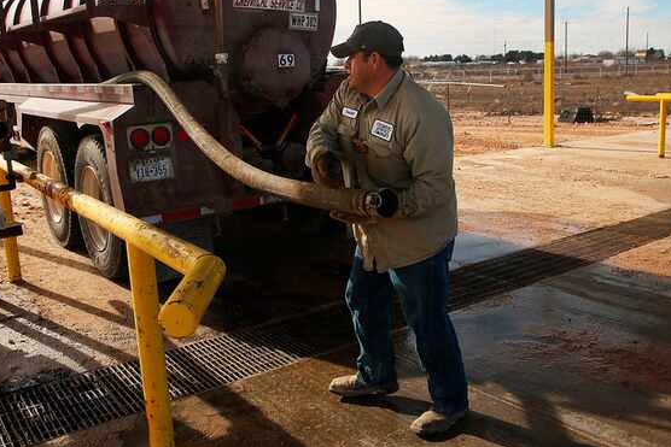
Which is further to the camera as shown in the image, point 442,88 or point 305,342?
point 442,88

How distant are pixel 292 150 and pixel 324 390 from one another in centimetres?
267

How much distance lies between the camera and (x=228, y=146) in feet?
16.7

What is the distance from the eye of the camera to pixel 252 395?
11.8 ft

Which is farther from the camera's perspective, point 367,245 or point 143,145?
point 143,145

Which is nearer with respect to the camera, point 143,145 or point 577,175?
point 143,145

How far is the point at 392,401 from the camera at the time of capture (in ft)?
11.4

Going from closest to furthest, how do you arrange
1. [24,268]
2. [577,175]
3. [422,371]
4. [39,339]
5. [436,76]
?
[422,371]
[39,339]
[24,268]
[577,175]
[436,76]

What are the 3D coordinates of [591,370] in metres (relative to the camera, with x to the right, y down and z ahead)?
(1.47, 0.84, 3.72)

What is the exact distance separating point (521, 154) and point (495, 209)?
4.68 m

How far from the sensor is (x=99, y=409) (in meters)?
3.56

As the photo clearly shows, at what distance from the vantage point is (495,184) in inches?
368

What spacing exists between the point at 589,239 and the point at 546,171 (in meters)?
4.09

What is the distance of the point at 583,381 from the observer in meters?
3.59

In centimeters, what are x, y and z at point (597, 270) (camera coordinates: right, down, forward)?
(222, 40, 544)

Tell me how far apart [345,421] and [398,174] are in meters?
1.27

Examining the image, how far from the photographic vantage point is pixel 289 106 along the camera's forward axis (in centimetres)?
602

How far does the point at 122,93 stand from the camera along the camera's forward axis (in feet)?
15.8

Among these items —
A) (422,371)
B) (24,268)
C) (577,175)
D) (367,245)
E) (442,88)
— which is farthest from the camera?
(442,88)

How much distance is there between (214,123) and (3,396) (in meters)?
2.35

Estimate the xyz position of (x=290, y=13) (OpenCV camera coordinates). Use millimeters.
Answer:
(-373, -1745, 5420)

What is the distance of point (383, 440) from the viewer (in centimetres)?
312

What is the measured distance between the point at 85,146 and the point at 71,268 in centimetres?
129
